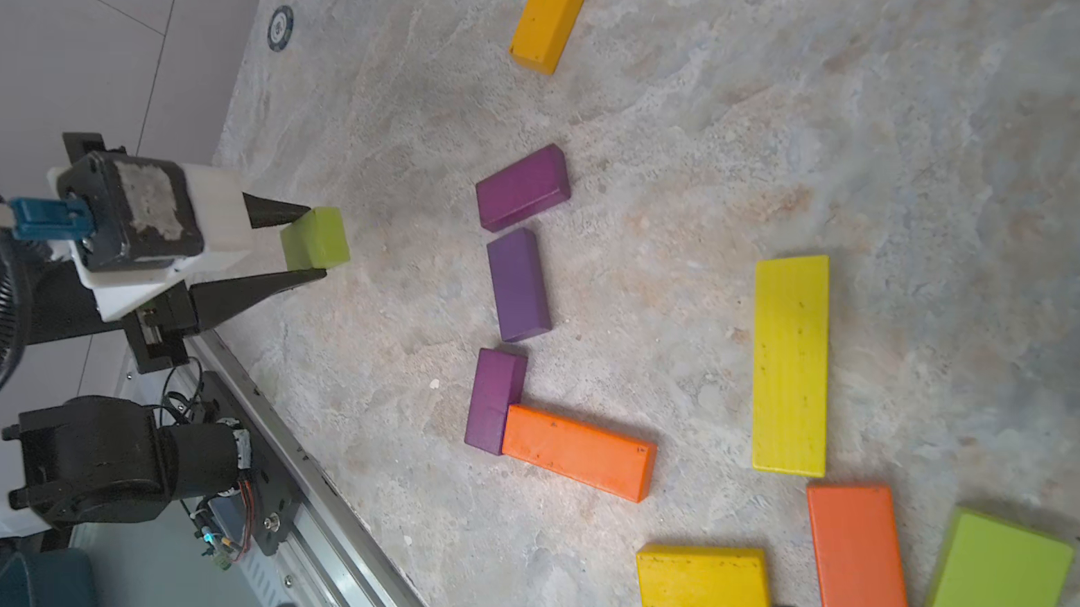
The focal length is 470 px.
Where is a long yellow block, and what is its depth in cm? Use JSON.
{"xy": [699, 583], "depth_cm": 22.6}
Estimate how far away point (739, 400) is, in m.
0.233
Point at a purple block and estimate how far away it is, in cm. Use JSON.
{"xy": [527, 188], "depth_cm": 29.0}
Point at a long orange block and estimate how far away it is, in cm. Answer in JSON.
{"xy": [602, 459], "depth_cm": 25.6}
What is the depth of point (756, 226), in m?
0.233
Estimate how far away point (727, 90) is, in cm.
24.2
